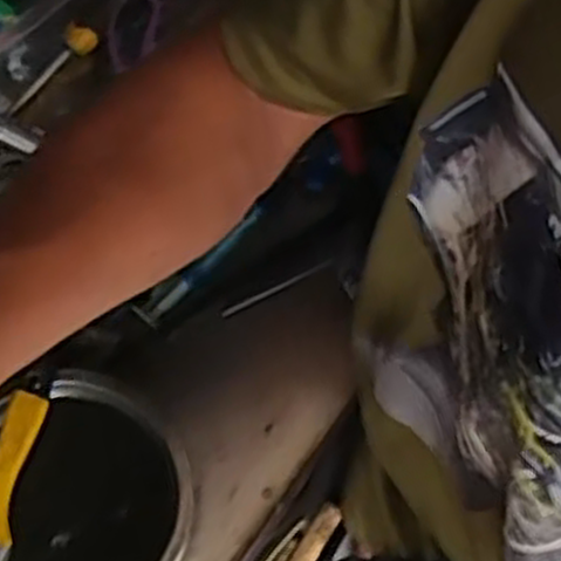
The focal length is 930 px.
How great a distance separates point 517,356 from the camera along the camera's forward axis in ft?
1.047

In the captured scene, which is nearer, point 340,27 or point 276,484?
point 340,27

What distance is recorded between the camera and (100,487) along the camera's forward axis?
1114mm

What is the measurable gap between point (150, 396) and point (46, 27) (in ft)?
0.883

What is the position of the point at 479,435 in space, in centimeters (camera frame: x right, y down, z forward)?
(8.2, 6.3, 39.0)

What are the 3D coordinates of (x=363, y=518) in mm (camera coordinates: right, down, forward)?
(52, 147, 601)

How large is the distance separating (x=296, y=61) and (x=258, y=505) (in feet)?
1.019

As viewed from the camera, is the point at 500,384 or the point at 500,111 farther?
the point at 500,384

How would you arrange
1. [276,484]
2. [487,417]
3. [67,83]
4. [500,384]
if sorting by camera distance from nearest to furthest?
1. [500,384]
2. [487,417]
3. [276,484]
4. [67,83]

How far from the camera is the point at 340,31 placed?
34.6 cm

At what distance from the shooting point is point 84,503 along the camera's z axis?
3.639ft

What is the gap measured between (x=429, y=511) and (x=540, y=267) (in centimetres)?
27.2

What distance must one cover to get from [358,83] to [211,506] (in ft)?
1.046

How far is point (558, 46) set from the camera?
0.847ft

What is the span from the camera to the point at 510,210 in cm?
29.7

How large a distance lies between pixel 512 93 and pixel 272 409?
362 mm

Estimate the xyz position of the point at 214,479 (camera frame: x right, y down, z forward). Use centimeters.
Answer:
(-4.0, 12.0, 58.8)

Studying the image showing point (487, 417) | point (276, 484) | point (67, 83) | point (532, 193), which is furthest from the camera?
point (67, 83)

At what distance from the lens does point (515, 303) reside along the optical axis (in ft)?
1.025

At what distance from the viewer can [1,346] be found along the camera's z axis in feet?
1.044

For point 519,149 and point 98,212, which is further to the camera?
point 98,212

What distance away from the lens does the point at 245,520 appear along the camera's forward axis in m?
0.579

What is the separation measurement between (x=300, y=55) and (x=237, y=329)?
10.92 inches
